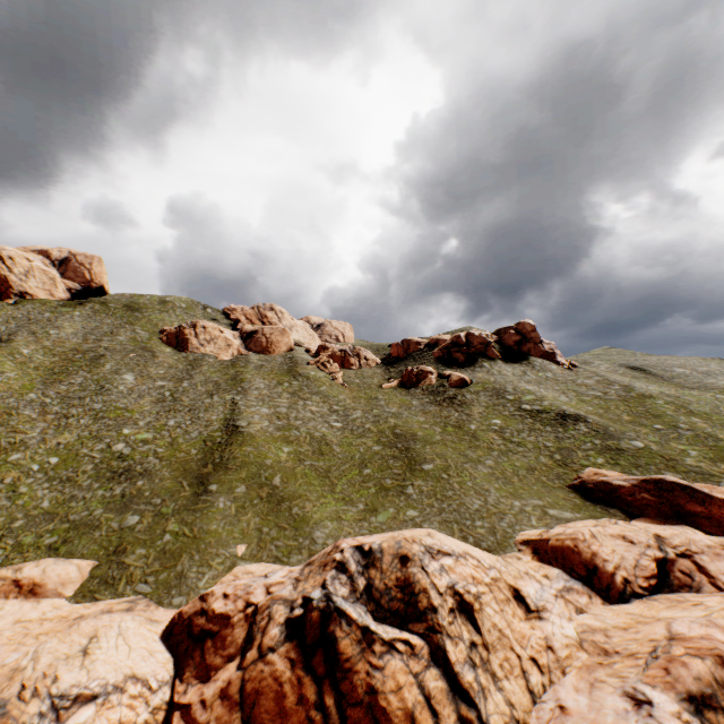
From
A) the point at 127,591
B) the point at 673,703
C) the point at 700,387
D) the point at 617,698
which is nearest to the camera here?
the point at 673,703

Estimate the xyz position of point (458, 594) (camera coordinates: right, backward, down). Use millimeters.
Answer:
(4722, -17672, 11349)

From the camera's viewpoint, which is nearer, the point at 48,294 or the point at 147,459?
the point at 147,459

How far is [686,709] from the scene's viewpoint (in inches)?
523

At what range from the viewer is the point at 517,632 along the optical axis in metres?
18.0

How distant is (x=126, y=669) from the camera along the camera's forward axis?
51.4 feet

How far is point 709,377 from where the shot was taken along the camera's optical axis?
68.2m

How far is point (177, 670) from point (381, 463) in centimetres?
2431

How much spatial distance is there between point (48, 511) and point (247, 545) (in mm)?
18724

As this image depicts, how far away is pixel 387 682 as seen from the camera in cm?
1444

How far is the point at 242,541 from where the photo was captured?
2806 cm

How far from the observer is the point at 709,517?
90.3ft

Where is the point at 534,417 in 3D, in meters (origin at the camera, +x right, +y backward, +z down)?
(22.18, -46.53, 7.20)

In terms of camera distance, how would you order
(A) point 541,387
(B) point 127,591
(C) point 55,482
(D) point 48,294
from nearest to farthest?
(B) point 127,591, (C) point 55,482, (A) point 541,387, (D) point 48,294

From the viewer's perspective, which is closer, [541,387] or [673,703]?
[673,703]

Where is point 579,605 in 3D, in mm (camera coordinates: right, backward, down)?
(12492, -20766, 13984)

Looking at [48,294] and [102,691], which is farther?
[48,294]

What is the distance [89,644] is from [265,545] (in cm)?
1254

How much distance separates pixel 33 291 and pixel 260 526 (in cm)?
7722

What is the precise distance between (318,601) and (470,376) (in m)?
47.3

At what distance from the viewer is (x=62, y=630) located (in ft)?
54.0

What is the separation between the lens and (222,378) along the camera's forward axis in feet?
190

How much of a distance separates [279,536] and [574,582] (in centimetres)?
2038
